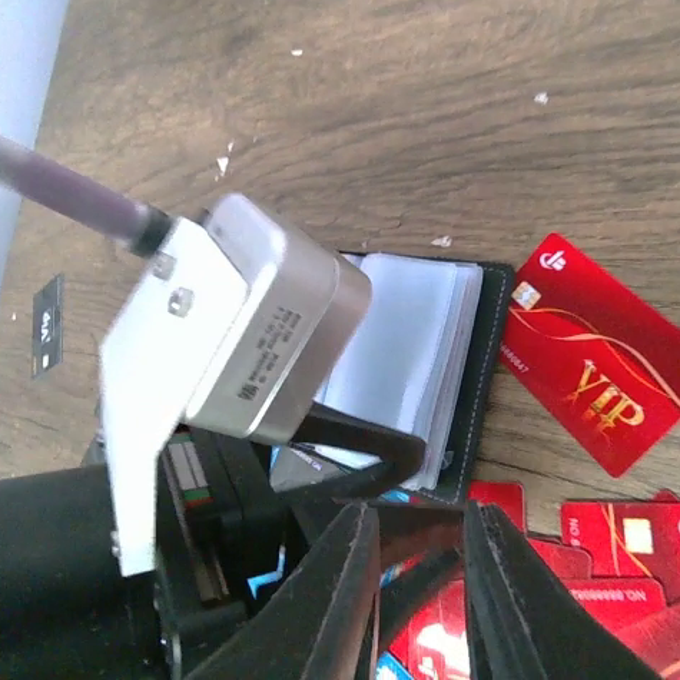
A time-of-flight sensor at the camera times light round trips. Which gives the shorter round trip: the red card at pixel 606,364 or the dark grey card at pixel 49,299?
the red card
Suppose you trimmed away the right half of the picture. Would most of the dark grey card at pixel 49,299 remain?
yes
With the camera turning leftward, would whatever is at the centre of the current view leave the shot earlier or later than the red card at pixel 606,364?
later
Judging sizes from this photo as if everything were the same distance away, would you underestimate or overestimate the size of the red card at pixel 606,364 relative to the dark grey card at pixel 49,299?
overestimate
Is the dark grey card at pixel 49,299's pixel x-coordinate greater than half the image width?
no
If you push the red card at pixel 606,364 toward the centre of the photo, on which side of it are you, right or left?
right
